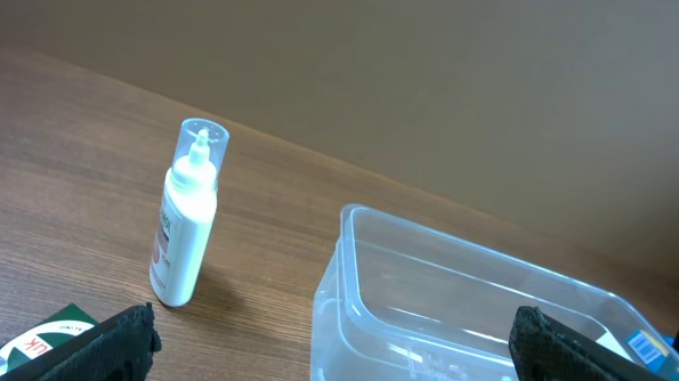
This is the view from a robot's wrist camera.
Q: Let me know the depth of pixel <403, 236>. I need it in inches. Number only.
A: 12.5
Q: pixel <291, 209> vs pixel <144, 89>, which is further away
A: pixel <144, 89>
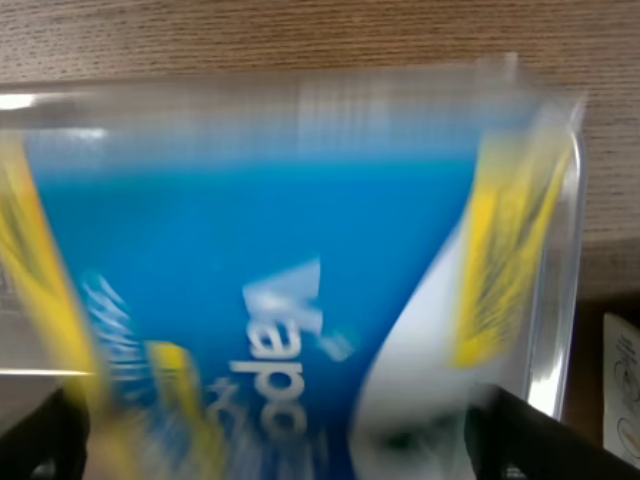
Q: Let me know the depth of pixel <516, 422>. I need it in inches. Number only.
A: 3.1
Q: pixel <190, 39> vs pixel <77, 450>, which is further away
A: pixel <190, 39>
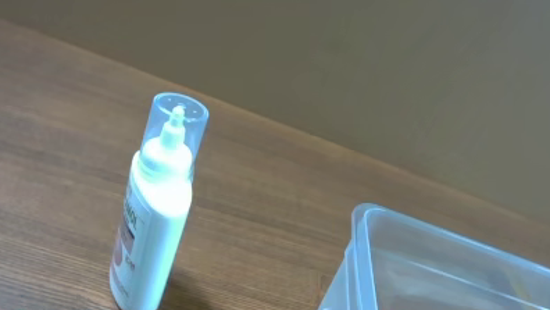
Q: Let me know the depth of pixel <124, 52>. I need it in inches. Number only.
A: 23.5
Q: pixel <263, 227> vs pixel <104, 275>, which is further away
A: pixel <263, 227>
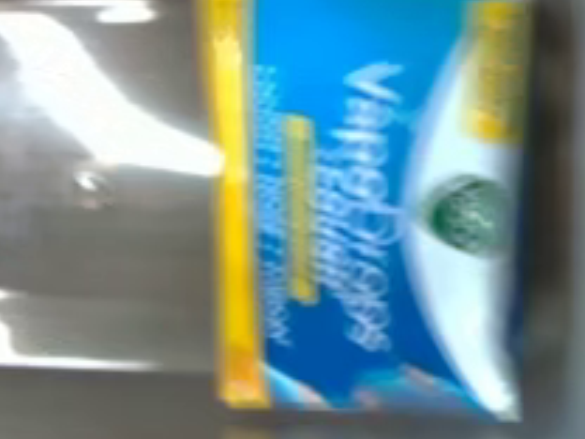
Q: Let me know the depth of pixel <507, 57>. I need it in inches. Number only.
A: 8.9
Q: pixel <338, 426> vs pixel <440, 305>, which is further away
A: pixel <338, 426>
